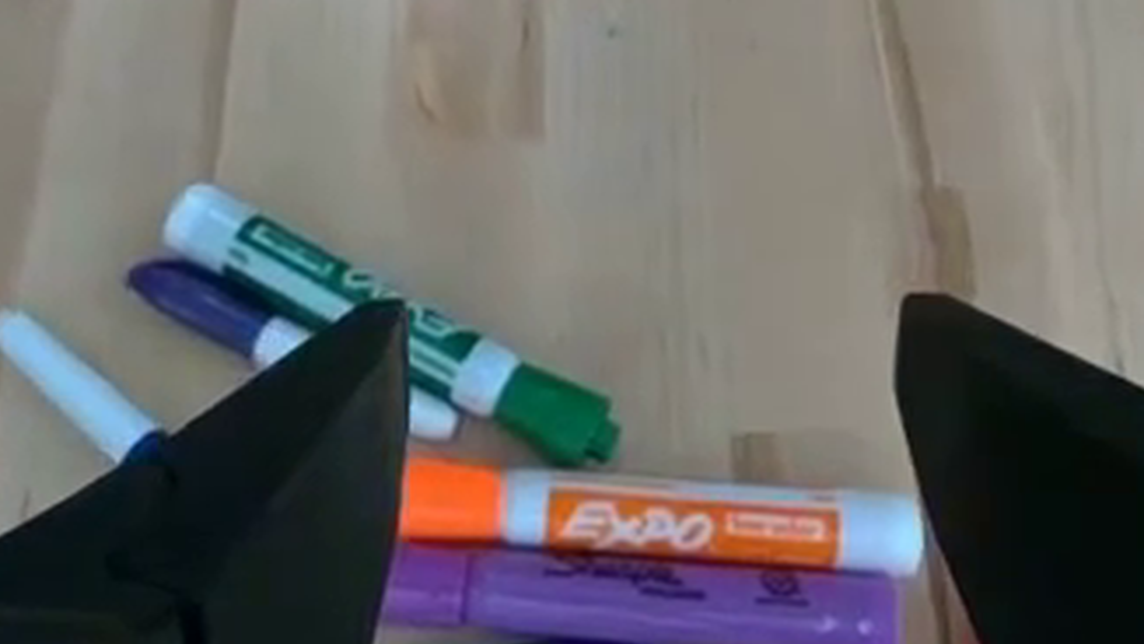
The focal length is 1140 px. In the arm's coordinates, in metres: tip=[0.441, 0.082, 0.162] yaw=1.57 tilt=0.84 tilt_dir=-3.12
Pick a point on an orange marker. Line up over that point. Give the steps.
Orange marker: at (474, 505)
Spot straight below the gripper: (639, 578)
Error right in the picture ≈ -0.036 m
Error up in the picture ≈ 0.015 m
Picture right, in the arm's axes = (cos(yaw), sin(yaw)) = (cos(1.57), sin(1.57)) = (0.001, 1.000)
Picture up, in the arm's axes = (-sin(yaw), cos(yaw)) = (-1.000, 0.001)
Move = error right * picture right + error up * picture up = -0.036 * (0.001, 1.000) + 0.015 * (-1.000, 0.001) = (-0.015, -0.036) m
Target = tip + move = (0.441, 0.082) + (-0.015, -0.036) = (0.426, 0.046) m
Distance to move = sqrt((-0.015)^2 + (-0.036)^2) = 0.039 m
Lined up before the move (within 0.02 m)? 0.039 >= 0.02, so no
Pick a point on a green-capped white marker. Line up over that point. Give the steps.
Green-capped white marker: at (222, 229)
Spot straight below the gripper: (639, 578)
Error right in the picture ≈ -0.099 m
Error up in the picture ≈ 0.079 m
Picture right, in the arm's axes = (cos(yaw), sin(yaw)) = (cos(1.57), sin(1.57)) = (0.001, 1.000)
Picture up, in the arm's axes = (-sin(yaw), cos(yaw)) = (-1.000, 0.001)
Move = error right * picture right + error up * picture up = -0.099 * (0.001, 1.000) + 0.079 * (-1.000, 0.001) = (-0.079, -0.099) m
Target = tip + move = (0.441, 0.082) + (-0.079, -0.099) = (0.362, -0.017) m
Distance to move = sqrt((-0.079)^2 + (-0.099)^2) = 0.127 m
Lined up before the move (within 0.02 m)? 0.127 >= 0.02, so no
